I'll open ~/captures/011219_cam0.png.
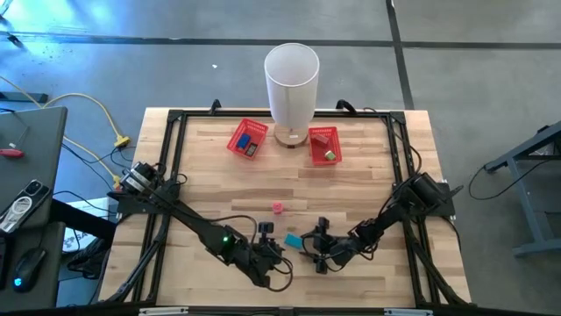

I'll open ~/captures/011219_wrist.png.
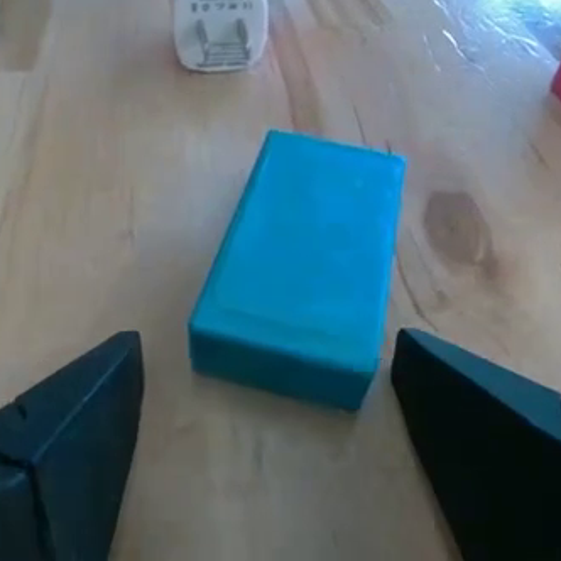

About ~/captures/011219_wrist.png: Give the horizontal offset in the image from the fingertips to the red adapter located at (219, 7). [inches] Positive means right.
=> -0.5
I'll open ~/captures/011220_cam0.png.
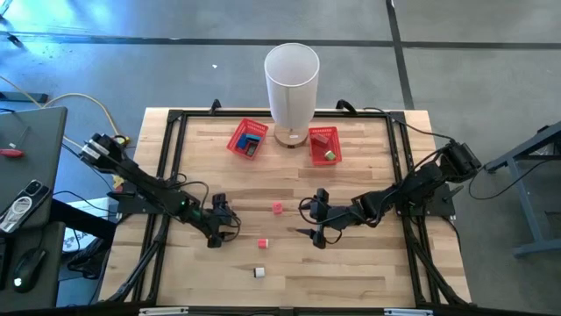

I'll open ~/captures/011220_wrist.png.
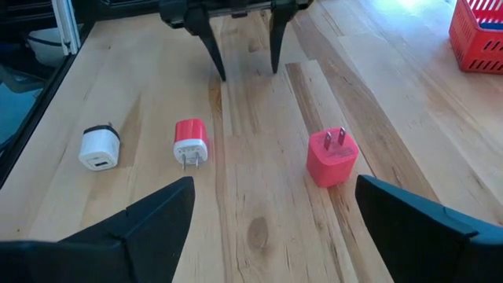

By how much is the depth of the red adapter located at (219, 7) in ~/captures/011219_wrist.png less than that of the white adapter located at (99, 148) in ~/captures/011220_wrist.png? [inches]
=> 3.1
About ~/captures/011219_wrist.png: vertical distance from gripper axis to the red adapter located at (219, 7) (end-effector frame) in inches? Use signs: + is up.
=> 2.7
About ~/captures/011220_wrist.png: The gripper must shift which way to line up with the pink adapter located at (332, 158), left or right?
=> right
